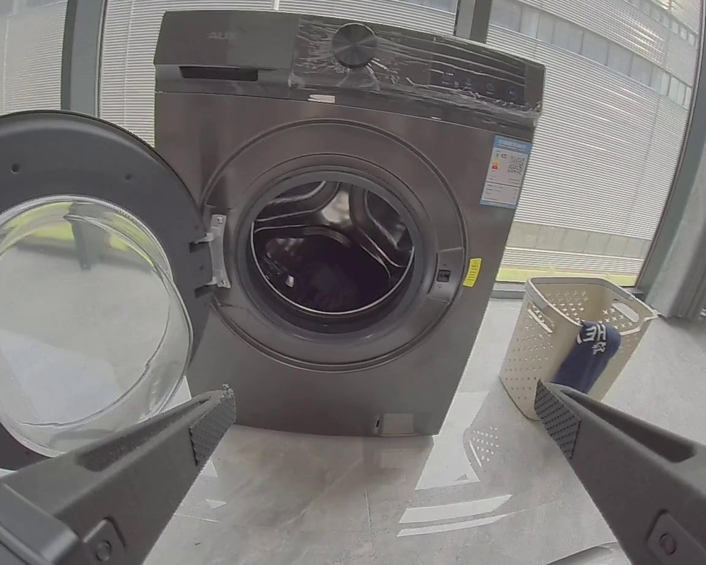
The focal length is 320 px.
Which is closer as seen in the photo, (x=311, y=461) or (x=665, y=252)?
(x=311, y=461)

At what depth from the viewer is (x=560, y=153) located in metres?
1.156

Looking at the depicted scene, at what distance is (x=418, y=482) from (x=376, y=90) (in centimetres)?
78.0

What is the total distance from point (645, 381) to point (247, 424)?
1.382 meters

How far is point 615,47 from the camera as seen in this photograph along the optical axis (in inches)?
34.88

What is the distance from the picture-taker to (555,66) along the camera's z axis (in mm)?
953

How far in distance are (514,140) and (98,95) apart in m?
1.519

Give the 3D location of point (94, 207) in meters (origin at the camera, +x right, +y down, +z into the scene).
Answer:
(-0.288, -0.072, 0.293)

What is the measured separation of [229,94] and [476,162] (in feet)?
1.226

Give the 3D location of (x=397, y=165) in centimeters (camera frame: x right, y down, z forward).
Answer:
(6.5, -17.1, 44.4)

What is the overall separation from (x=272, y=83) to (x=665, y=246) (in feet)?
7.074

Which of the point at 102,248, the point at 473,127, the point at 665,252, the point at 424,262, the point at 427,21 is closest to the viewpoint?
the point at 102,248

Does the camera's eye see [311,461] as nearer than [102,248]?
No

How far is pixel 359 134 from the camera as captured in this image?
0.417 meters

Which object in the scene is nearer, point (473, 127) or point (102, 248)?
point (102, 248)

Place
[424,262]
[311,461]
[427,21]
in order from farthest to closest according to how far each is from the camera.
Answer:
1. [427,21]
2. [311,461]
3. [424,262]

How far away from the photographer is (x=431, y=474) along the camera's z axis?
2.249 feet

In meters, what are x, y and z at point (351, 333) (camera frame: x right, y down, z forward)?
(-0.004, 0.095, 0.597)

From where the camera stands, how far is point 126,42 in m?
0.886

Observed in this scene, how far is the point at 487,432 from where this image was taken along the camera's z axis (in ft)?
2.599

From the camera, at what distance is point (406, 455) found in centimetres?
73.1

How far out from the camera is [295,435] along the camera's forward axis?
0.747 m

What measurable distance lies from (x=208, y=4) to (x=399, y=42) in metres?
1.028
